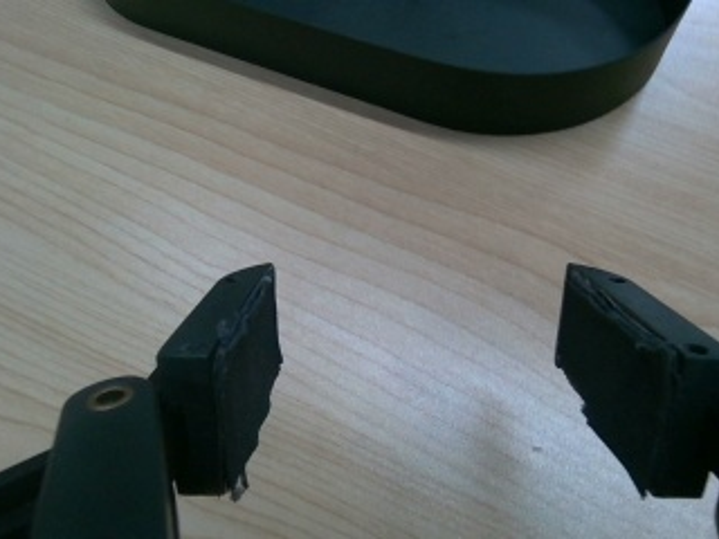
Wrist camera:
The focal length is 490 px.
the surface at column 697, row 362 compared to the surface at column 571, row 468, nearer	the surface at column 697, row 362
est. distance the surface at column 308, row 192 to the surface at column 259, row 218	2.1 cm
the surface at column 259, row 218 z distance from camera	17.8 cm
